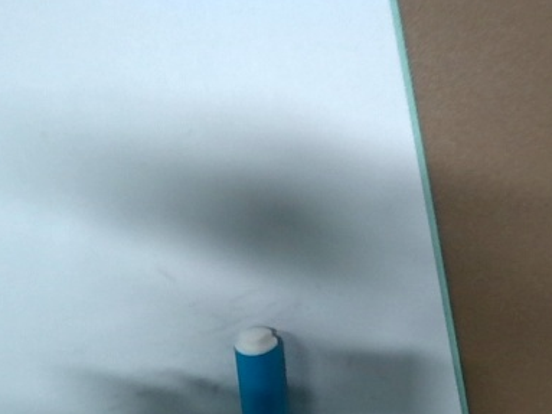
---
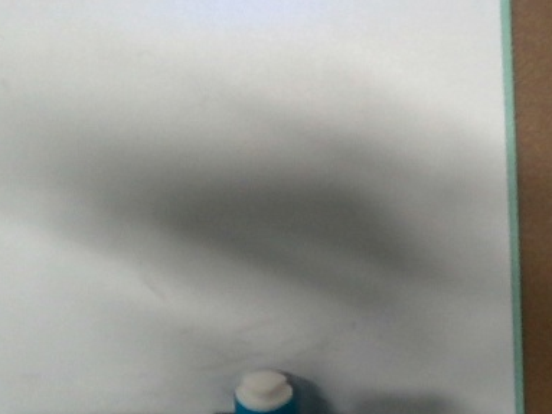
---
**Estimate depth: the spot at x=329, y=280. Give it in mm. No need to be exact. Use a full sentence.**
In camera coordinates, the spot at x=329, y=280 has a depth of 149 mm.

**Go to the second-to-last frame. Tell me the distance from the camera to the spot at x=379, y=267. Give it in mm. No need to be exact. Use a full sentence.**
From the lens, the spot at x=379, y=267 is about 200 mm away.

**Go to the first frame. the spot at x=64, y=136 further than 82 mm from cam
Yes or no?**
Yes.

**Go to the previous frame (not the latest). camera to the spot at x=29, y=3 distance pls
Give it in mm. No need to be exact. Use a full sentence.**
Measured from the camera, the spot at x=29, y=3 is 196 mm away.

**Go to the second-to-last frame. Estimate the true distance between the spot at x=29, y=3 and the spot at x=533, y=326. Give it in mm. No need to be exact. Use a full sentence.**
Measured point to point, the spot at x=29, y=3 and the spot at x=533, y=326 are 211 mm apart.

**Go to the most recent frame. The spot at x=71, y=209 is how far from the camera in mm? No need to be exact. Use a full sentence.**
The spot at x=71, y=209 has a depth from the camera of 151 mm.

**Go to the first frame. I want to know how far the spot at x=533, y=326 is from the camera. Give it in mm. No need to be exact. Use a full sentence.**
Relative to the camera, the spot at x=533, y=326 sits at a depth of 202 mm.

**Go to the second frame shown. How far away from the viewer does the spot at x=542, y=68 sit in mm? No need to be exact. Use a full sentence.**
Relative to the camera, the spot at x=542, y=68 sits at a depth of 140 mm.

